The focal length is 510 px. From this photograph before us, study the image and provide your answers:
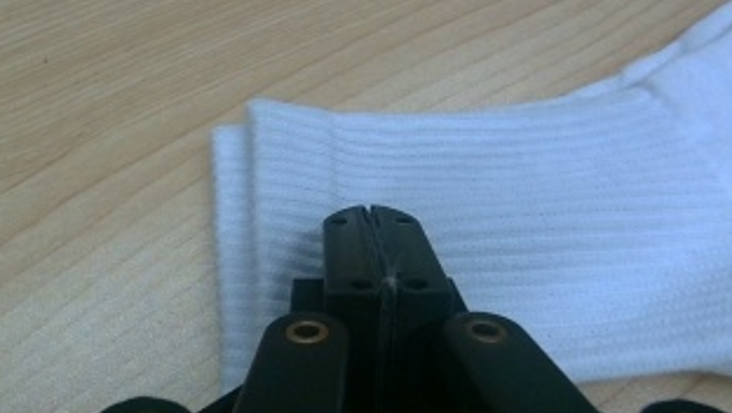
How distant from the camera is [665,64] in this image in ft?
0.530

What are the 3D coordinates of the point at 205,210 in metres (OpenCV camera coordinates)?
(-0.043, 0.001, 0.134)

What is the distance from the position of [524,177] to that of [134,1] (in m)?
0.139

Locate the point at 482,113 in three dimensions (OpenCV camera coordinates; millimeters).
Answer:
(32, -26, 149)

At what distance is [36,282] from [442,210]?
0.103 meters

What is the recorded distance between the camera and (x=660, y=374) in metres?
0.101

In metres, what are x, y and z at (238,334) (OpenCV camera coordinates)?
(-0.028, 0.028, 0.109)

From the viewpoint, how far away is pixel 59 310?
11.6 cm

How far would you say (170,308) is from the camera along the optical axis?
0.118m

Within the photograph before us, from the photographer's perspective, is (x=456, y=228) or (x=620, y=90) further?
(x=620, y=90)

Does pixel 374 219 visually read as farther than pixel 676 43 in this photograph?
No

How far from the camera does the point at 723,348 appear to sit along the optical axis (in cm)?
11.9

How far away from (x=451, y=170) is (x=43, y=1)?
0.493ft

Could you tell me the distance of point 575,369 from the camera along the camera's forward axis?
3.88 inches

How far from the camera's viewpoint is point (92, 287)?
11.9 centimetres

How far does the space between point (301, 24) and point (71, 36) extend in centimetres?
7.7

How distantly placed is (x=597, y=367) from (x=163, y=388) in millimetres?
90

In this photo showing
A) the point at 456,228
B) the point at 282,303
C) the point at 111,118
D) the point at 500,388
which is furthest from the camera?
the point at 111,118

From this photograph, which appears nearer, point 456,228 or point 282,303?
point 282,303

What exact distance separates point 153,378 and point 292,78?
9.1 centimetres

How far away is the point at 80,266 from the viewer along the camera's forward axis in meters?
0.122

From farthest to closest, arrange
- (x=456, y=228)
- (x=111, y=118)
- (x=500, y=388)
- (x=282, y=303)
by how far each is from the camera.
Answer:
(x=111, y=118), (x=456, y=228), (x=282, y=303), (x=500, y=388)

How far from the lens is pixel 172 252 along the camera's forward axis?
0.127 metres
